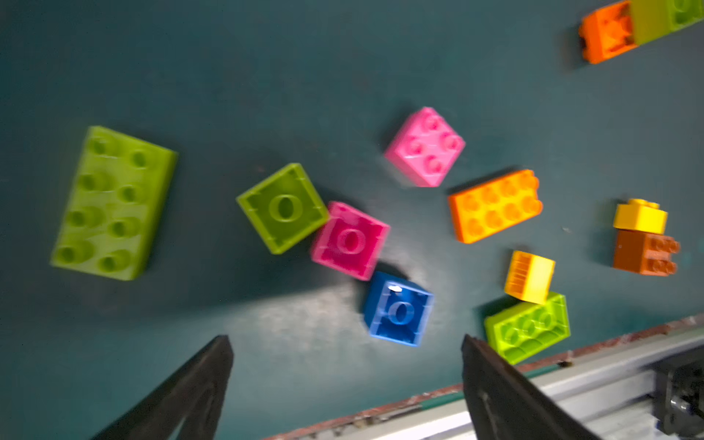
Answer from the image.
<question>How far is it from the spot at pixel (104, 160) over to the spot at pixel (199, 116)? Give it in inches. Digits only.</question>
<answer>1.8</answer>
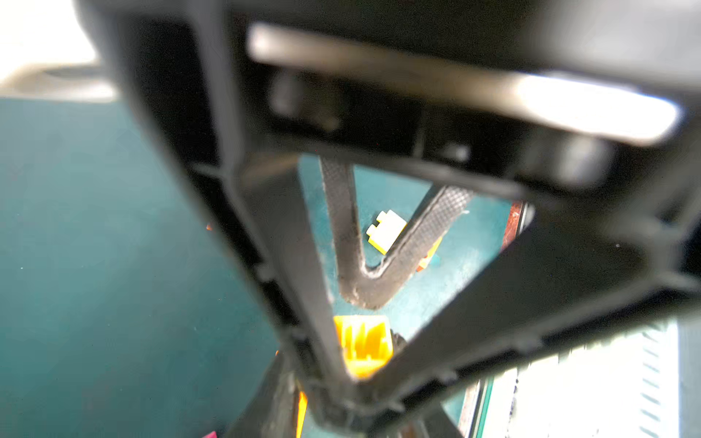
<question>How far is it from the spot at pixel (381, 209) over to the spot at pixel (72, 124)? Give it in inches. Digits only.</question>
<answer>13.0</answer>
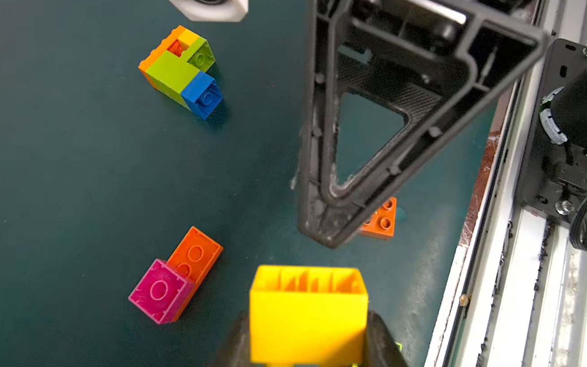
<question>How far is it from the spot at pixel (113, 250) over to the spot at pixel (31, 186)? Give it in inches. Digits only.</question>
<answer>4.4</answer>
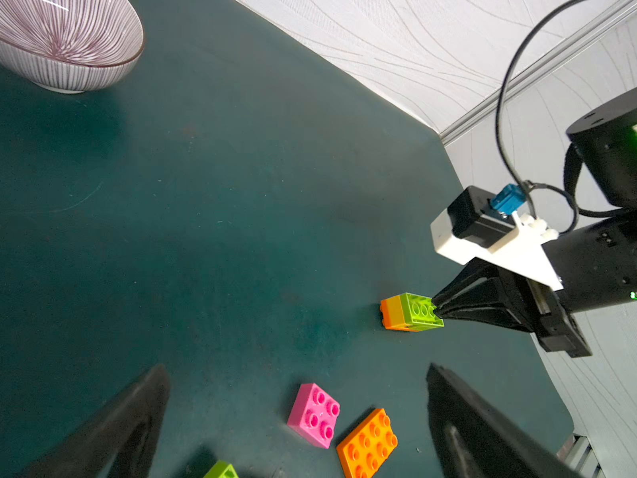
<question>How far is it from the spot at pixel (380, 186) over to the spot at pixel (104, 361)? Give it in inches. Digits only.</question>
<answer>16.1</answer>
